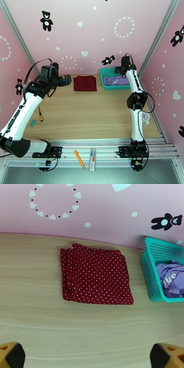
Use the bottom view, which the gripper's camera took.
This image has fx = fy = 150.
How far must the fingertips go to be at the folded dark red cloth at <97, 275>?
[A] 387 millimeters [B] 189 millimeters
A
